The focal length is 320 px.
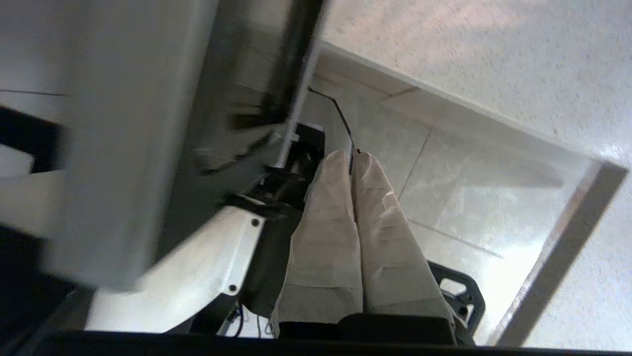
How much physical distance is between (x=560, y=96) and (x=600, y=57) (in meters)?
0.05

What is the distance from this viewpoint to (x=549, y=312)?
409mm

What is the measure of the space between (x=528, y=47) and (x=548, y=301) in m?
0.31

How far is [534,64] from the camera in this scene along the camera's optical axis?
33.5 centimetres

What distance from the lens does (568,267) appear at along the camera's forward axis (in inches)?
15.50

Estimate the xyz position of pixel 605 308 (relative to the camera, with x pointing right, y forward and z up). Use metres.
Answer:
(0.371, 0.406, -0.167)

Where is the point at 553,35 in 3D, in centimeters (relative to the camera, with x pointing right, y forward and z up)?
(24.6, 32.9, 14.9)

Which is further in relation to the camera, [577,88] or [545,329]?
[545,329]

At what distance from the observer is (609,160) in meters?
0.36

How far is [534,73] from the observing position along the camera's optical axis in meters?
0.34

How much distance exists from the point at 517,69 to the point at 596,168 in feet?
0.53

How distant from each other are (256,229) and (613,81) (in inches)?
16.94

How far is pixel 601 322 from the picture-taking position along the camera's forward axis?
410 millimetres

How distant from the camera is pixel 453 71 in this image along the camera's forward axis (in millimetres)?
339

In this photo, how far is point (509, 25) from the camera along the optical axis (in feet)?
1.07

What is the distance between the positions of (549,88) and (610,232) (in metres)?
0.20

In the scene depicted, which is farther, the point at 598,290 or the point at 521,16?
the point at 598,290

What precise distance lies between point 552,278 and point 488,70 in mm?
275

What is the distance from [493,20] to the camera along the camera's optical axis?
0.33 meters

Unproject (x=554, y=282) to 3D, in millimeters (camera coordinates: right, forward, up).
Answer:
(301, 399, -130)

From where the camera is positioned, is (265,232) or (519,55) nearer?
(519,55)
